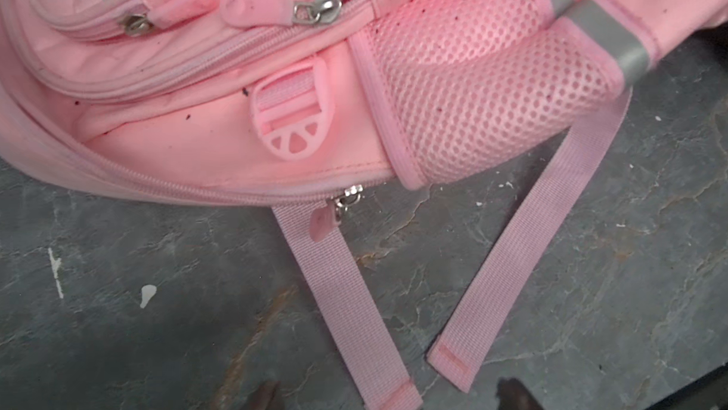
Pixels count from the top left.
jaw tips to the pink strap buckle at column 293, row 104 forward along the tool axis (m): 0.078
lateral correction for the pink backpack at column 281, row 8: left
Vertical TCP aim correction toward the pink backpack (wrist cam): up
the pink strap buckle at column 293, row 104 horizontal offset from tool tip (m; use signs: + is right): -0.035
forward TCP travel left to the pink backpack (m): 0.085
